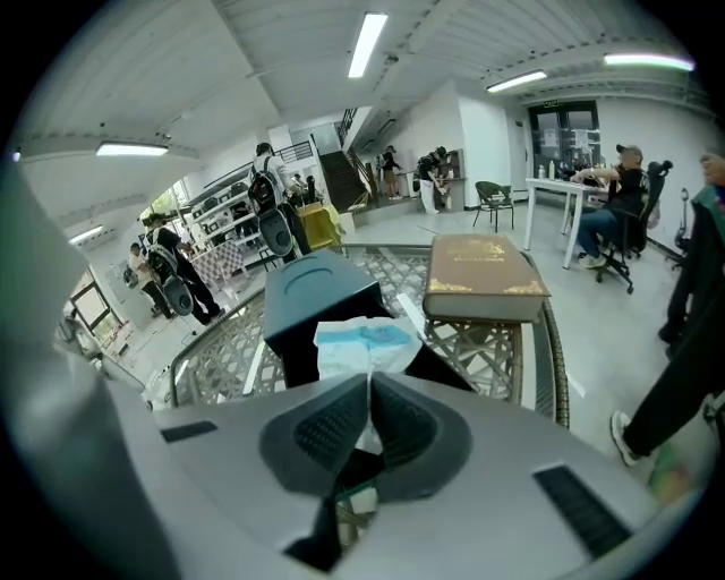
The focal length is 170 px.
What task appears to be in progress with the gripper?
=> The gripper appears to be handling a small white and blue item at a dark box on the table.
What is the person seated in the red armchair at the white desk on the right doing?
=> The chair there is a black office chair.
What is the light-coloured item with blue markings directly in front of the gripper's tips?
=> A tissue packet or wrapper
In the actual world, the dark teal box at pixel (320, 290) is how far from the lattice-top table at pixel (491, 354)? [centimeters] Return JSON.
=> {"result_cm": 22.8}
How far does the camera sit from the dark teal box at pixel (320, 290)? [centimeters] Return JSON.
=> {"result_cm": 22.6}
